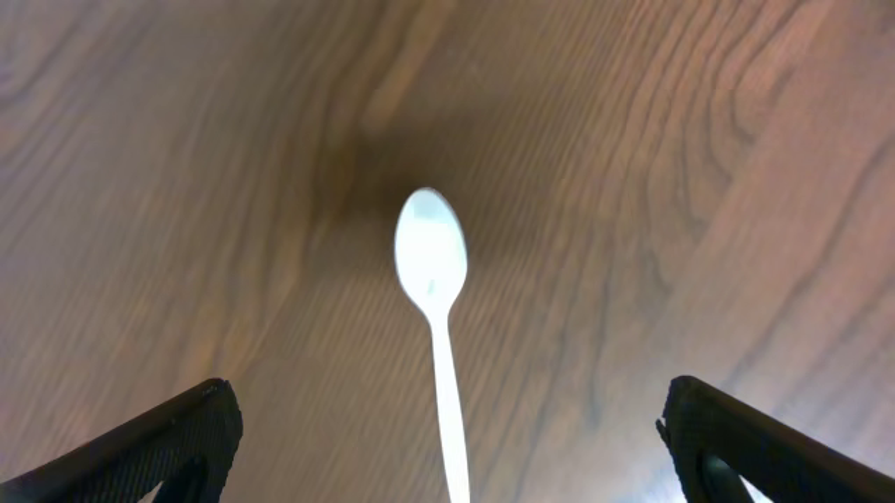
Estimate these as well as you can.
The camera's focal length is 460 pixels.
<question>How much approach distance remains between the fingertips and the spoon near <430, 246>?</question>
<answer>Roughly 14.9 cm.</answer>
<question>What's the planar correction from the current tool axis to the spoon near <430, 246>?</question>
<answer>Left by 0.8 cm; down by 2.8 cm.</answer>
